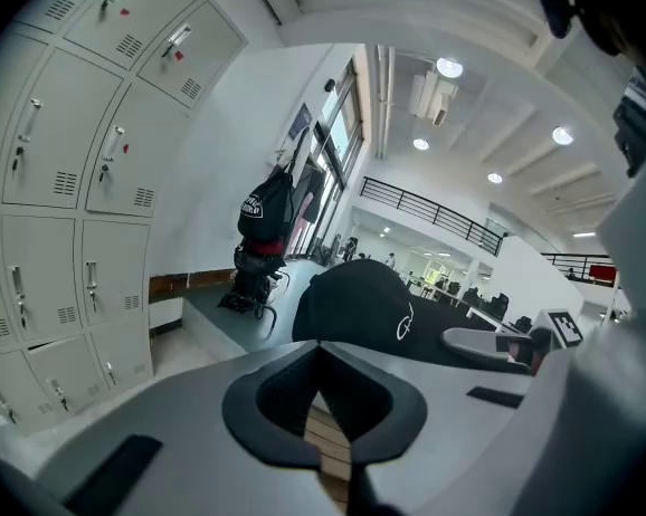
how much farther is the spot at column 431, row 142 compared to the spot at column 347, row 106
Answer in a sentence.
Relative to the camera, the spot at column 431, row 142 is deeper than the spot at column 347, row 106 by 1.90 meters.
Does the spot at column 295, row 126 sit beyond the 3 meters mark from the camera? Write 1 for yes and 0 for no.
0
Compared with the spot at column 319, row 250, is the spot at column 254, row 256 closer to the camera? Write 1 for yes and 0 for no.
1
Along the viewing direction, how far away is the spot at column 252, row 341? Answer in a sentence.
The spot at column 252, row 341 is at a depth of 1.03 meters.
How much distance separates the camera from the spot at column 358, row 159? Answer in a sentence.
The distance between the lens and the spot at column 358, row 159 is 5.24 meters.
